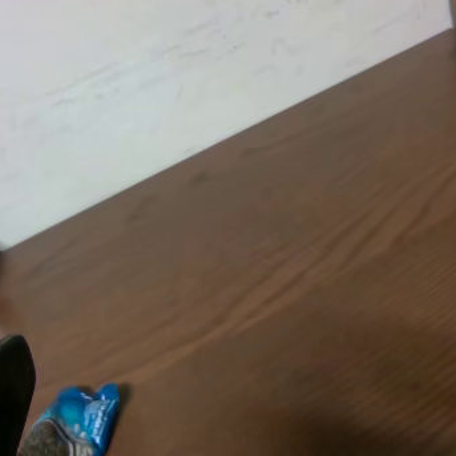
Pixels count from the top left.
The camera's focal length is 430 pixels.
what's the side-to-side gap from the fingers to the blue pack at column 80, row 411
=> Estimate: 110 millimeters left.
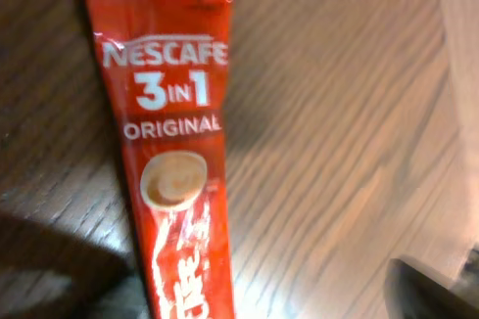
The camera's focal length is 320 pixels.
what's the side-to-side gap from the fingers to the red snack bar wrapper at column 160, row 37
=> Estimate: 23 millimeters left.
